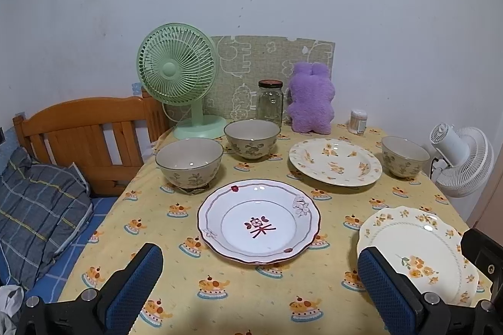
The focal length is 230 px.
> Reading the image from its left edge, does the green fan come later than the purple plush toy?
no
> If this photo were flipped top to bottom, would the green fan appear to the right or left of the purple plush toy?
left
